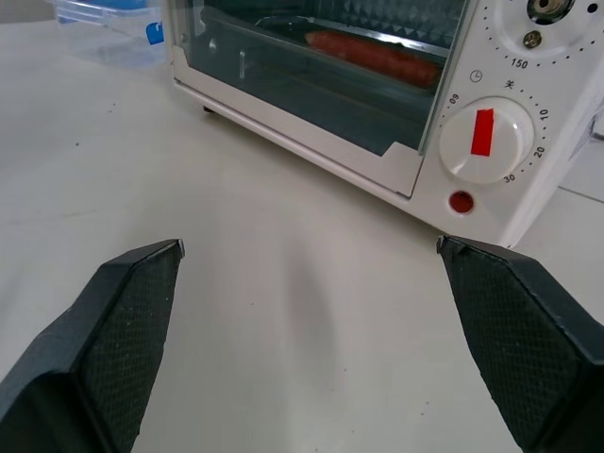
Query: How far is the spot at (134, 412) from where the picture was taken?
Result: 7.0 centimeters
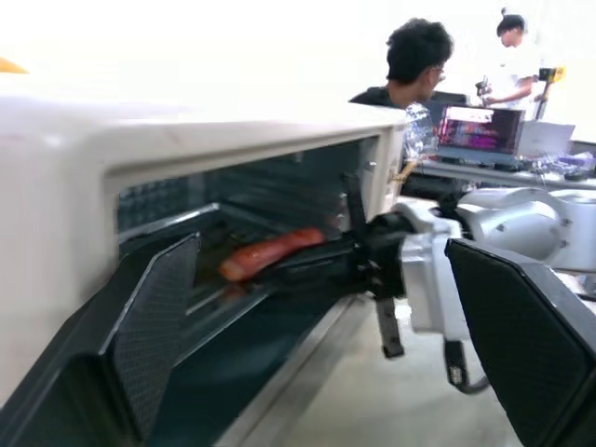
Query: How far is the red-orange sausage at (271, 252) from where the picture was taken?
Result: 26.0 centimeters
